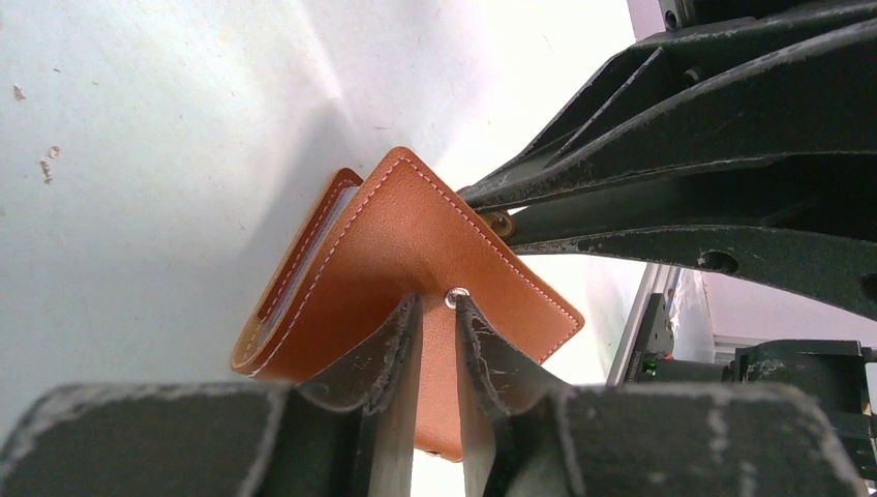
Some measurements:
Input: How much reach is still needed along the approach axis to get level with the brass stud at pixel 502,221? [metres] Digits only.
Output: 0.027
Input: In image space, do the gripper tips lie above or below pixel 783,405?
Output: above
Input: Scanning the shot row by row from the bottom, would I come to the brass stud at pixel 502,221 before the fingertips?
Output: no
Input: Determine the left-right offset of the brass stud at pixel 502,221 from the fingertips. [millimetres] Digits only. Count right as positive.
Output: +23
